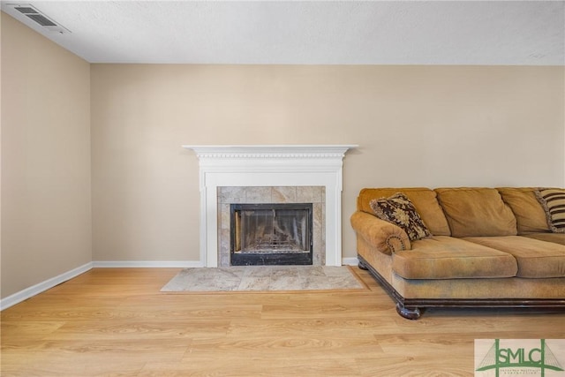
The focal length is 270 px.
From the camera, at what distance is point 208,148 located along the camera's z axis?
3.02 metres

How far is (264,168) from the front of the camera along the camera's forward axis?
3135 mm

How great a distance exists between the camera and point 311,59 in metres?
3.01

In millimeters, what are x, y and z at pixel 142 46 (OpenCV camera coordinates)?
(-1427, -1449, 2719)

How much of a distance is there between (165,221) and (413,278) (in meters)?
2.66

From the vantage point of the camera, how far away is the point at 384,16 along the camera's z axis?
2246 millimetres

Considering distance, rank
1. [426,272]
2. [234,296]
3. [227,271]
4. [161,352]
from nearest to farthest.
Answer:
[161,352] < [426,272] < [234,296] < [227,271]

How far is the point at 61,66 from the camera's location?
272 cm

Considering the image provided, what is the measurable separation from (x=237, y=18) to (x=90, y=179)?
8.06 ft

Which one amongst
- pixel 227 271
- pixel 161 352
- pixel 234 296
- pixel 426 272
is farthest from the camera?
pixel 227 271

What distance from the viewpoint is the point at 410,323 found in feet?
6.34

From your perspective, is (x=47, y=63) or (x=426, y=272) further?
(x=47, y=63)

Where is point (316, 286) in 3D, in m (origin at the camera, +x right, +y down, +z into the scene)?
(0.33, 0.94, 2.57)

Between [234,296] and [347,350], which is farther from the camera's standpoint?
[234,296]

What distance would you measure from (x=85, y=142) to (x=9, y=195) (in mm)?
1027

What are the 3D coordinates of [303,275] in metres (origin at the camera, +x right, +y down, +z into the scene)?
(0.22, 0.93, 2.87)

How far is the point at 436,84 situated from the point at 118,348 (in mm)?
3932

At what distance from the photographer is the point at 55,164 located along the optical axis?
104 inches

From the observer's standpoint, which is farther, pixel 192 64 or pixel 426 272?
pixel 192 64

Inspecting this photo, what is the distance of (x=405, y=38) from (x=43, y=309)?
3978mm

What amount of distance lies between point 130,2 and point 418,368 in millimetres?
3195

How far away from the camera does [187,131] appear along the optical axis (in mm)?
3150

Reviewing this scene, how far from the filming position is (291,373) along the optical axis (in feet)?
4.75
